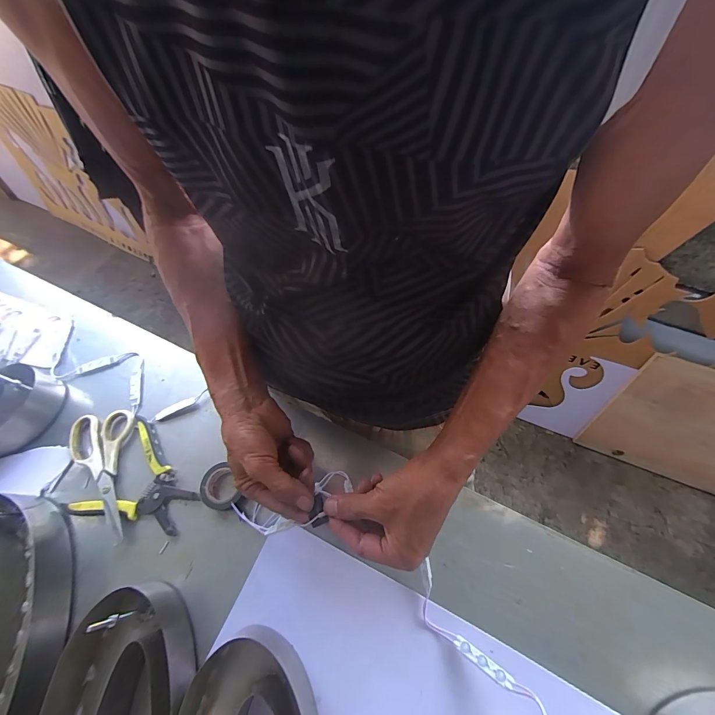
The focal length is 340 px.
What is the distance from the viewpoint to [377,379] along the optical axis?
0.313 meters

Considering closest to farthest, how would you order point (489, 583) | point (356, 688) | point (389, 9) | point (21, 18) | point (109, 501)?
point (389, 9) < point (21, 18) < point (356, 688) < point (489, 583) < point (109, 501)

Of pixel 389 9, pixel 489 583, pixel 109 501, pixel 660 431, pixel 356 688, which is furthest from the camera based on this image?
pixel 660 431

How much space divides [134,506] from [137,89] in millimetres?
451

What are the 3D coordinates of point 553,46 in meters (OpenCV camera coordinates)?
(0.079, -0.126, 0.136)

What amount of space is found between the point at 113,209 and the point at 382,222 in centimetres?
187.9

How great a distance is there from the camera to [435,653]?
1.168ft

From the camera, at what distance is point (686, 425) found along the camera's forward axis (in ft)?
3.203

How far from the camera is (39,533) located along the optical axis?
0.400 m

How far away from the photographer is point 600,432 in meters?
1.141

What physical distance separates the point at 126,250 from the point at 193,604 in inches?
72.87

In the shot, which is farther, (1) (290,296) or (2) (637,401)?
(2) (637,401)

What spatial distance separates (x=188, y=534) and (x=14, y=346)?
0.448 m

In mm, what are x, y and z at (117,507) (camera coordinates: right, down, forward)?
(-307, 192, 430)

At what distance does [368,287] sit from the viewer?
0.273m

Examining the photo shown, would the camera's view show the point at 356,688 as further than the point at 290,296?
Yes

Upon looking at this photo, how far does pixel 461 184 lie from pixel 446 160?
17 millimetres

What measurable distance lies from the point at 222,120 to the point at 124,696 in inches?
20.63

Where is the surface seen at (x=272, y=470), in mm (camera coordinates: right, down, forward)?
(-81, 108, 321)

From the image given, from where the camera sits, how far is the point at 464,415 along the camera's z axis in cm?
30.8

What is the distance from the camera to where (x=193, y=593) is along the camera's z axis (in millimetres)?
394

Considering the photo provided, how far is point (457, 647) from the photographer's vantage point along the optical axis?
35.3 cm

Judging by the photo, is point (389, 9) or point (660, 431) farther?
point (660, 431)
